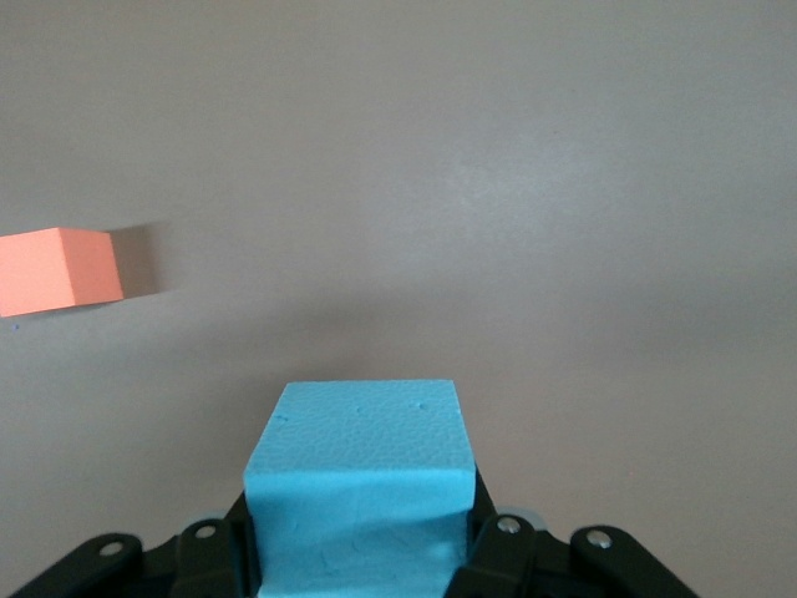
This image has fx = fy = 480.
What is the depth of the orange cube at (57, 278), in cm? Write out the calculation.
Real size ~ 5.8 cm
Edges: (50, 230), (62, 307)
Size in the image = sqrt((62 - 50)**2 + (307 - 230)**2) = 78 px
Depth = focal length * real size / size in the image = 480 * 5.8 / 78 = 35.7 cm
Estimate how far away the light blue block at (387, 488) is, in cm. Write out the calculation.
Real size ~ 5.6 cm
Edges: (245, 488), (473, 488)
Size in the image = 473 - 245 = 228 px
Depth = focal length * real size / size in the image = 480 * 5.6 / 228 = 11.8 cm
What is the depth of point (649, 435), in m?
0.42
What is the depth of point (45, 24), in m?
0.40
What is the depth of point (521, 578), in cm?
9.2
